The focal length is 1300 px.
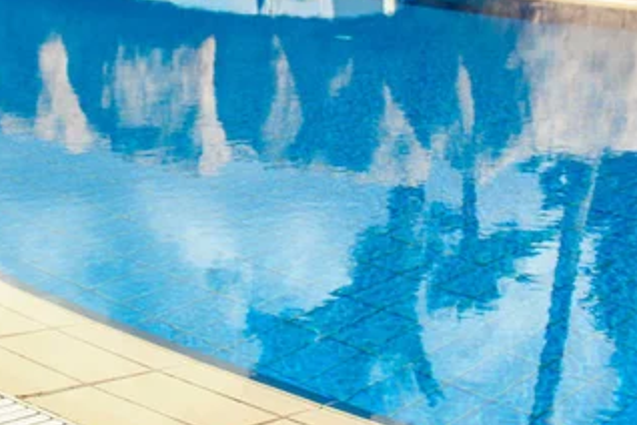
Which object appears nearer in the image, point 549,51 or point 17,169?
point 17,169

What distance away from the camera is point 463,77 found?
11161mm

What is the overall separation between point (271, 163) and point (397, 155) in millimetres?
898

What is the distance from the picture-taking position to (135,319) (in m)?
5.18

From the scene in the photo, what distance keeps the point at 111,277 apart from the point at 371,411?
1.63 m

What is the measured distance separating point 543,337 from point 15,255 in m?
2.37

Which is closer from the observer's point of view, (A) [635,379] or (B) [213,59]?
(A) [635,379]

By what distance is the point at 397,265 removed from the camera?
20.0 ft

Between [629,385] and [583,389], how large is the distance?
0.63 feet

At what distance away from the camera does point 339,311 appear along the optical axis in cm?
545

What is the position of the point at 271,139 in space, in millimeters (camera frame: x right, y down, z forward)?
(-308, -478, 8507)

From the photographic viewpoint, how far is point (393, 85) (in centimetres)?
1069

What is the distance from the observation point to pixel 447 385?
4.77 m

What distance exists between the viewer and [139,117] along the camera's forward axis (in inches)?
354

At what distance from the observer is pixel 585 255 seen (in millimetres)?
6413

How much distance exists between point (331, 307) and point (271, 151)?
9.26 feet

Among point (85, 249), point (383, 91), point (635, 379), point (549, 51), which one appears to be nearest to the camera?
point (635, 379)

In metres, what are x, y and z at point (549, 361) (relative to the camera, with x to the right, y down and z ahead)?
(0.88, 0.57, 5.06)

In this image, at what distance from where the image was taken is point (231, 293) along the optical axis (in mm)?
5556

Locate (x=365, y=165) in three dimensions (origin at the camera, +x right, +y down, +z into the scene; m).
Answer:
(0.29, -0.29, 8.00)

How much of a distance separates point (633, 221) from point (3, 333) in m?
3.87

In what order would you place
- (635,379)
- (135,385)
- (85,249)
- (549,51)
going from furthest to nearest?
(549,51), (85,249), (635,379), (135,385)

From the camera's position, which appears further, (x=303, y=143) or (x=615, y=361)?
(x=303, y=143)
